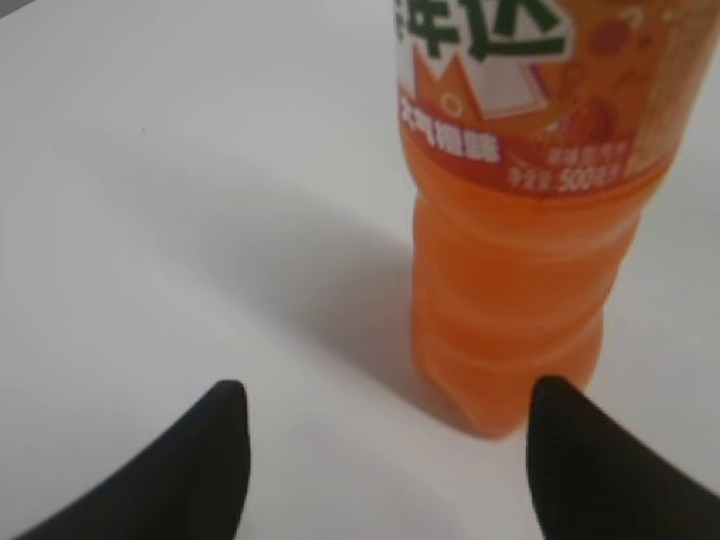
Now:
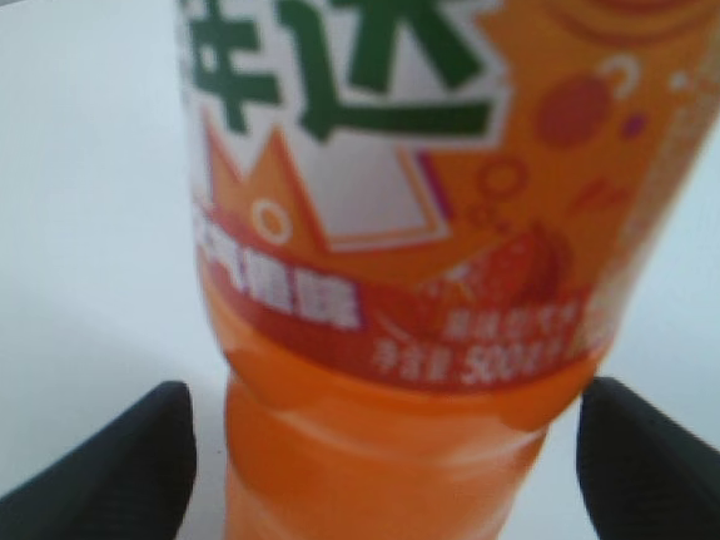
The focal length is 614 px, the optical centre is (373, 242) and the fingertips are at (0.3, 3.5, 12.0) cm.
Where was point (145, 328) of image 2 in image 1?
[343, 190]
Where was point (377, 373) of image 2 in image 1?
[510, 187]
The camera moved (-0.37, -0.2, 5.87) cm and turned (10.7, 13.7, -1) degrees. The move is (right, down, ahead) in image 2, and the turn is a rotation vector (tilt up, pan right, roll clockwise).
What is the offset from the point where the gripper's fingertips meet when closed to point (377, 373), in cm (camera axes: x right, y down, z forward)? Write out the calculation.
In image 1: (510, 187)
Lens distortion: small
Corrected for the turn = (510, 187) rotated by (-10.7, -13.7, 1) degrees = (361, 304)
Disparity in y = 304 − 373 = -69 px
Pixels from centre = 304 − 242 = 62 px
Depth = (focal length × move down − pixels from centre × move ahead) ÷ disparity = (614 × (-0.2) − 62 × 5.87) ÷ (-69) = (-122.8 − 363.94) ÷ (-69) = -486.74 ÷ (-69) = 7.1 cm
Right of the camera = (x − centre x) × depth ÷ focal length = (377 − 373) × 7.1 ÷ 614 = 0.0 cm
Down from the camera = (y − centre y) × depth ÷ focal length = (373 − 242) × 7.1 ÷ 614 = 1.5 cm
From the fingertips = (right, down, depth) − fingertips = (0.0, 1.5, 7.1) − (0.3, 3.5, 12.0) = (-0.3, -2.0, -4.9) cm
Is that point where the fingertips would close? no
